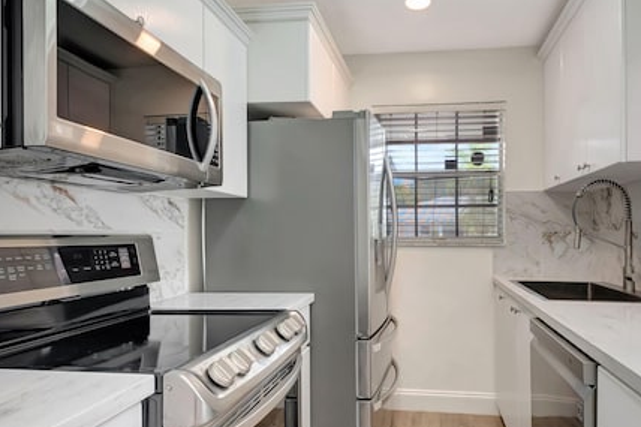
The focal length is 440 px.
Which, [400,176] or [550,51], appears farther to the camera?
[400,176]

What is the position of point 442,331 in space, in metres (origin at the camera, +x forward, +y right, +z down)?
(2.90, 0.83, 0.81)

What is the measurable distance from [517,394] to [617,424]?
3.92 ft

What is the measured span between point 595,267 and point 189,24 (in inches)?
103

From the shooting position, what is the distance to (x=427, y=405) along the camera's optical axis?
287cm

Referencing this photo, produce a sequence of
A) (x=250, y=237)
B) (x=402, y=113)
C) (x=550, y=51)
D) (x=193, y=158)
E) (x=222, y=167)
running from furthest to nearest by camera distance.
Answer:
(x=402, y=113), (x=550, y=51), (x=250, y=237), (x=222, y=167), (x=193, y=158)

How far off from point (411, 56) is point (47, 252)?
8.31 feet

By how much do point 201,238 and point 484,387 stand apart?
80.3 inches

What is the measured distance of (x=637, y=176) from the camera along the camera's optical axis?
6.61ft

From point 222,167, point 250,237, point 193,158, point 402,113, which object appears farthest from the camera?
point 402,113

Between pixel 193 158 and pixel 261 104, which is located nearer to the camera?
pixel 193 158

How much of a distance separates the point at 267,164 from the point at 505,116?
1.72 meters

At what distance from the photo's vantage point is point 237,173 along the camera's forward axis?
6.82 feet

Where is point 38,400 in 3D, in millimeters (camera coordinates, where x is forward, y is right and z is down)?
(761, -444, 302)

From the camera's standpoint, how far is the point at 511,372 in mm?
2149

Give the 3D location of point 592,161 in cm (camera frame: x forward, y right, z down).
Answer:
(193, 126, -24)

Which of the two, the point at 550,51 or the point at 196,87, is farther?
the point at 550,51

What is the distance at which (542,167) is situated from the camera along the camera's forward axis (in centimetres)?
281

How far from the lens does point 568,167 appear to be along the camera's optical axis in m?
2.27

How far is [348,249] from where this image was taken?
204cm

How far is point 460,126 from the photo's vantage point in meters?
3.03

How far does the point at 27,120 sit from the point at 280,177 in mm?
1225

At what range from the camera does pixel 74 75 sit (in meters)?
1.11
